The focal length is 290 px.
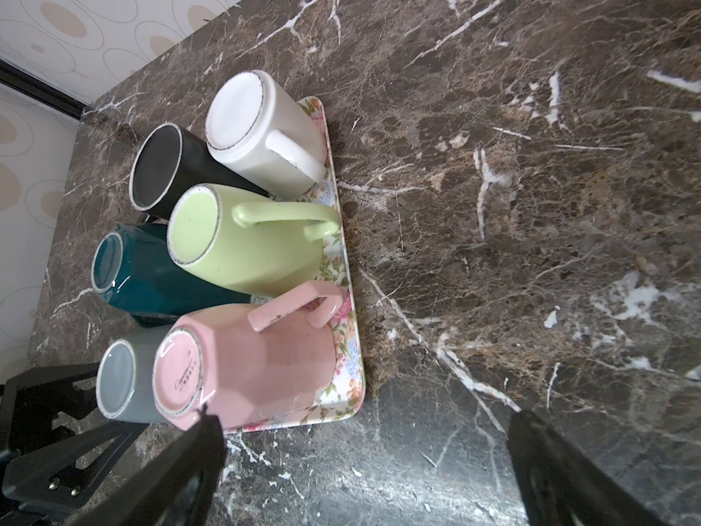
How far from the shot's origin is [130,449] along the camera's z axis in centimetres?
38.1

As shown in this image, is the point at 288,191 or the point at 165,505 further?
the point at 288,191

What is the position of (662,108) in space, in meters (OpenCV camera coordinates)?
(0.201, -0.092, 0.176)

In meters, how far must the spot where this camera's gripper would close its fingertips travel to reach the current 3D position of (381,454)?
0.159

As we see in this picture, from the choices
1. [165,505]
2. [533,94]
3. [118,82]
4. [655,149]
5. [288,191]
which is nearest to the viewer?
[165,505]

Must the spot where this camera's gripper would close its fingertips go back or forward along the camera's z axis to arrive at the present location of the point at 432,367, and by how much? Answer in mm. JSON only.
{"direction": "forward", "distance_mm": 123}

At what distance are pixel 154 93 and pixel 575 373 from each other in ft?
2.267

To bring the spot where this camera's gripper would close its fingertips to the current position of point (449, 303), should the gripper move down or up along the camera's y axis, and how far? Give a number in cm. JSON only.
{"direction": "up", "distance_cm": 2.1}

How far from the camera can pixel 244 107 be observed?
25.1 centimetres

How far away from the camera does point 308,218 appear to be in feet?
0.750

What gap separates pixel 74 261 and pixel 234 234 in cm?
55.0

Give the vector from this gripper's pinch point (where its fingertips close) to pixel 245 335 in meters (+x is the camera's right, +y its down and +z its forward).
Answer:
(-0.071, -0.008, 0.093)

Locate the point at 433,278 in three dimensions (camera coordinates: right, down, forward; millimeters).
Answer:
(67, 11, 231)

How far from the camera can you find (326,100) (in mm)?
325

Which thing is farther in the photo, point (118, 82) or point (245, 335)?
point (118, 82)

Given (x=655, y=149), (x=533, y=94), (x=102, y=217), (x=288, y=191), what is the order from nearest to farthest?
1. (x=655, y=149)
2. (x=533, y=94)
3. (x=288, y=191)
4. (x=102, y=217)

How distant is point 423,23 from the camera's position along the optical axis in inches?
11.01

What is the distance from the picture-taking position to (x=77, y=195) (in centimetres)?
61.6

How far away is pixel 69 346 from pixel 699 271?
760 mm

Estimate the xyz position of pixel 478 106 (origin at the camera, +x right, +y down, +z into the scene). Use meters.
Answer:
(0.107, -0.121, 0.238)

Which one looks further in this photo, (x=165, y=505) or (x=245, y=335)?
(x=245, y=335)

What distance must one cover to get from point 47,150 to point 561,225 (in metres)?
0.977

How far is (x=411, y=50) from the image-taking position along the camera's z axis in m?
0.281

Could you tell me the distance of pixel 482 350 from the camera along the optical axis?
8.03 inches

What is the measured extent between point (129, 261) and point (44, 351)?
511 millimetres

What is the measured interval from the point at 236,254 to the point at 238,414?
96 millimetres

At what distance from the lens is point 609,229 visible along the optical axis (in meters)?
0.179
